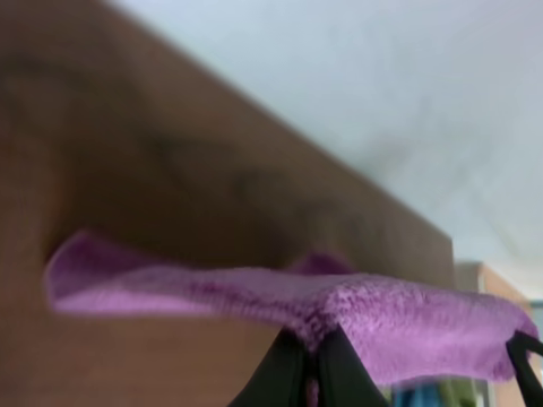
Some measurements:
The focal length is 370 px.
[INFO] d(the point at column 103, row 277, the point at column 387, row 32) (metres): 0.321
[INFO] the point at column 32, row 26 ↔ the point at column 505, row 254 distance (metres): 1.288
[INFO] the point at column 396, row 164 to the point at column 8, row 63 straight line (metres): 0.497
